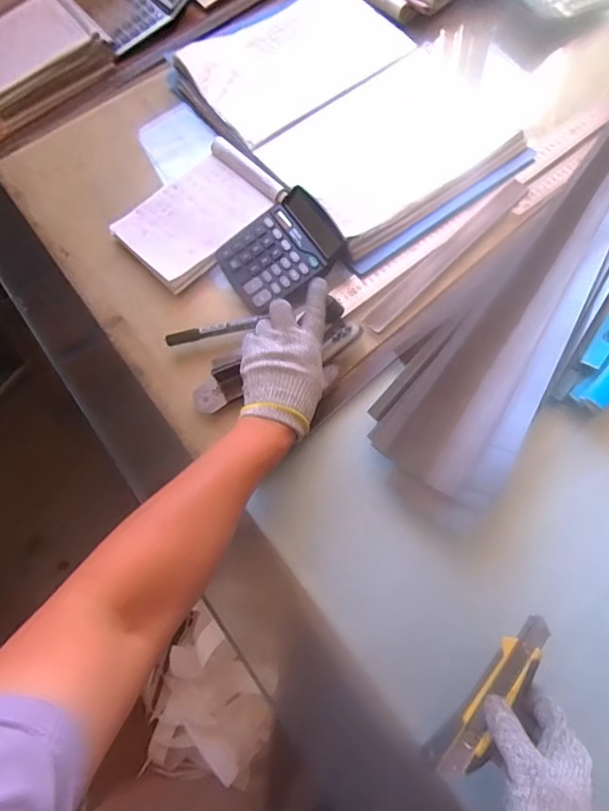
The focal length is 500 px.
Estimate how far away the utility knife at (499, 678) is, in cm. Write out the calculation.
Edge pixels: (548, 628), (440, 774)
Physical size across the line of sight ≈ 15.0 cm
Size in the image = √((548 - 440)² + (774 - 628)²) = 182 px
Depth = focal length · physical size / size in the image = 500 · 15.0 / 182 = 41.2 cm
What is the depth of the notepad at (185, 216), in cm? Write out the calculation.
Edge pixels: (249, 159), (144, 265)
Physical size across the line of sight ≈ 19.8 cm
Size in the image = √((249 - 144)² + (265 - 159)²) = 149 px
Depth = focal length · physical size / size in the image = 500 · 19.8 / 149 = 66.4 cm
